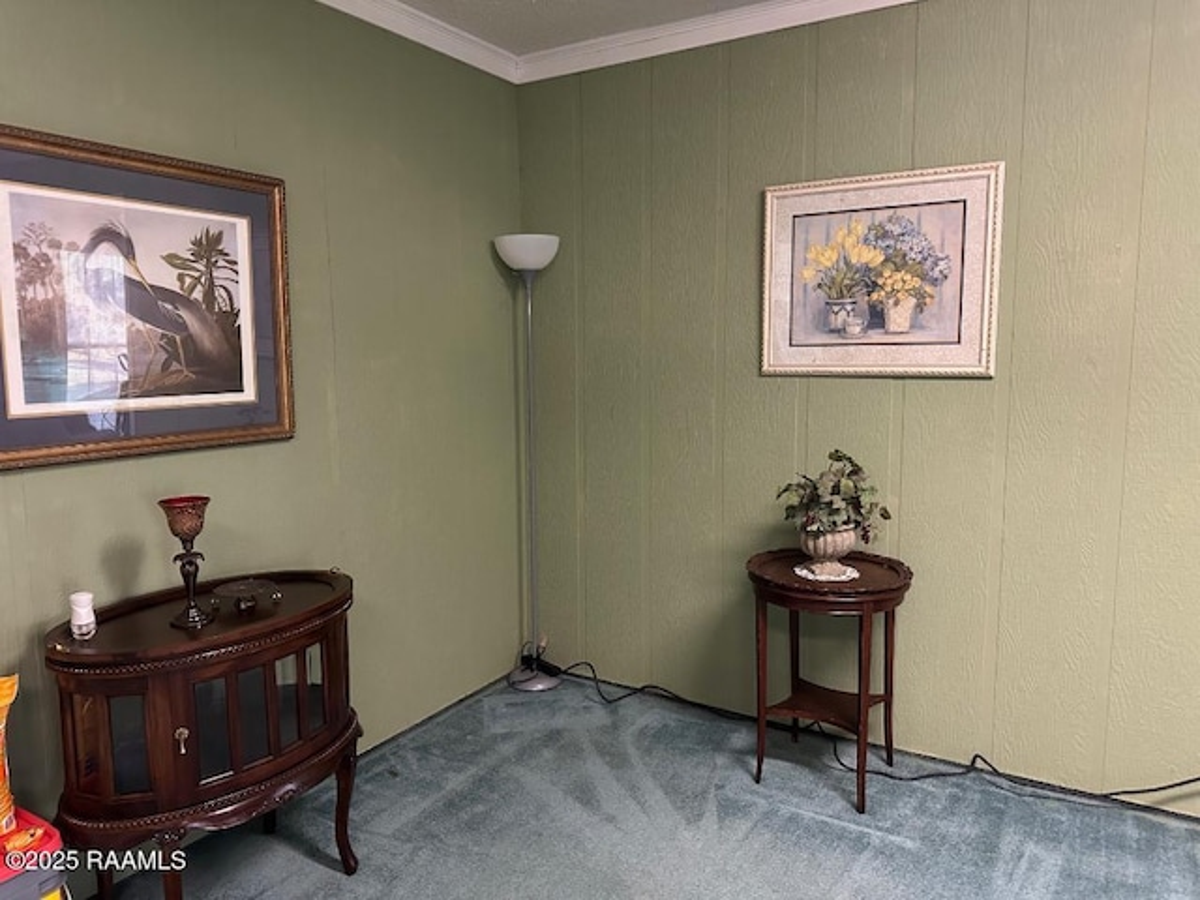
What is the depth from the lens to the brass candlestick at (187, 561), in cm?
199.7
